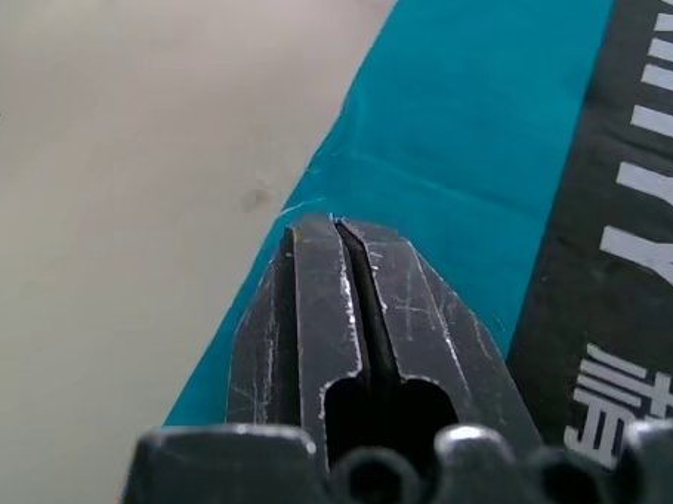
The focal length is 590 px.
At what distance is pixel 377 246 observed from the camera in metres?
0.086

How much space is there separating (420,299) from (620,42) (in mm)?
105

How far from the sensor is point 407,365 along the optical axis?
0.217 ft

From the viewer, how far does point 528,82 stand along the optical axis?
0.453 ft

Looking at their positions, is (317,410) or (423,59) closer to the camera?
(317,410)

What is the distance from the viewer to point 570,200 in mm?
124

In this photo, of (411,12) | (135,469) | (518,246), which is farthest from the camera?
(411,12)

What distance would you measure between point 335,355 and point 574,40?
0.371ft

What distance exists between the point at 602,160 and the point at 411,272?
72 mm

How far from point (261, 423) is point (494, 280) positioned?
67mm

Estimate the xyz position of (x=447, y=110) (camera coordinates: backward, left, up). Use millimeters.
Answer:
(-134, -25, 32)

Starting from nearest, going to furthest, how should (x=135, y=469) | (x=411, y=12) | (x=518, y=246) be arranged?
(x=135, y=469) < (x=518, y=246) < (x=411, y=12)

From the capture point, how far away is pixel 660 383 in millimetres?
108

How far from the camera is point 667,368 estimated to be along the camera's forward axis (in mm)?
109

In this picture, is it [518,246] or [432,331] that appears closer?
[432,331]

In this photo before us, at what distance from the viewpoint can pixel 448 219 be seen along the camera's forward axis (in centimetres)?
12.1

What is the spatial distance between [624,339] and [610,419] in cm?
1.7

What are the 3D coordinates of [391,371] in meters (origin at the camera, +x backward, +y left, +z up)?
(-0.066, -0.006, -0.013)

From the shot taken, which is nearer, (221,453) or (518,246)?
(221,453)

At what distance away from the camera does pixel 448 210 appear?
12.1 cm

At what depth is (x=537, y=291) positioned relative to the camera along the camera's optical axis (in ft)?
0.376

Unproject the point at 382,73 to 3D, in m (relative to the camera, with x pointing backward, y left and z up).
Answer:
(-0.143, -0.011, 0.044)
